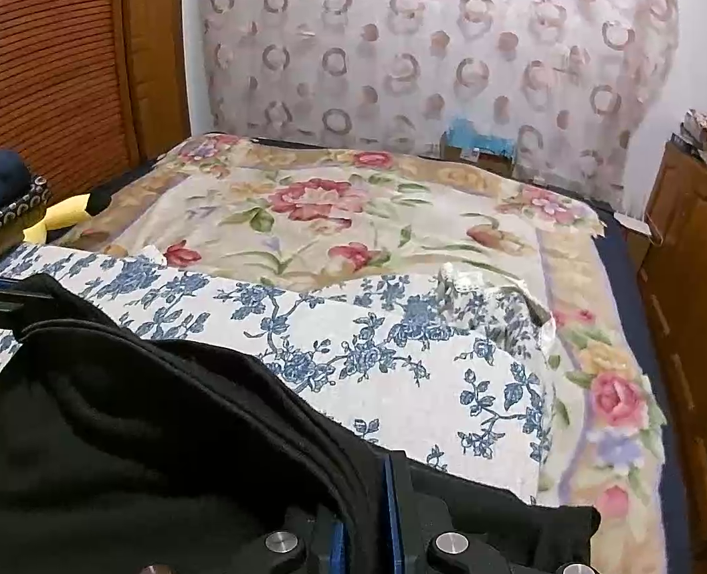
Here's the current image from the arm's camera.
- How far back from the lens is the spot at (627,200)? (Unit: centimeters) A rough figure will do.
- About 155 centimeters from the camera.
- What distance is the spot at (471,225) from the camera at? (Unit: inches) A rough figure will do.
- Roughly 35 inches from the viewpoint.
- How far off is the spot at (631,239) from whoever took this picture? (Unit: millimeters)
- About 1490 millimeters from the camera.
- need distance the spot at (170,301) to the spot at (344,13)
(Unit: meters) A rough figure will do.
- Around 1.77 meters, point to point.
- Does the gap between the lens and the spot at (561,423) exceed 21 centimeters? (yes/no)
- Yes.
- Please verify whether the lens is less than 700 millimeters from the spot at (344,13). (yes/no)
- No.
